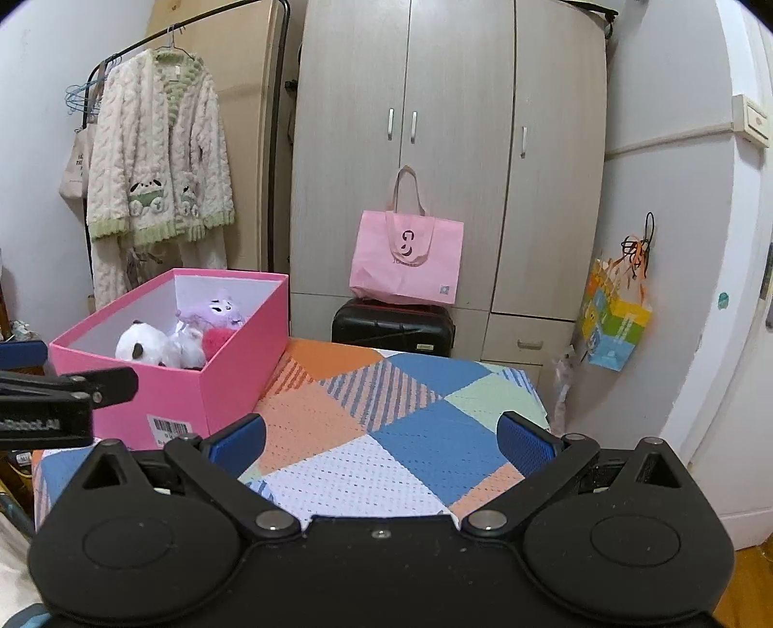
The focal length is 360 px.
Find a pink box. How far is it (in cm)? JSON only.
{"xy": [205, 400], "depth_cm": 26.9}
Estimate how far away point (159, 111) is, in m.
0.782
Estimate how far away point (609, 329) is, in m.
0.763
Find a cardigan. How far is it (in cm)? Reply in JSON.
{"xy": [159, 175], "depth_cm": 85.9}
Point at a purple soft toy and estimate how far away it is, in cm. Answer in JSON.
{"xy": [221, 315], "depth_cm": 43.7}
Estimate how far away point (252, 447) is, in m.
0.115
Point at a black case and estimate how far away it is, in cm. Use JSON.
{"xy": [366, 323], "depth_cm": 103.8}
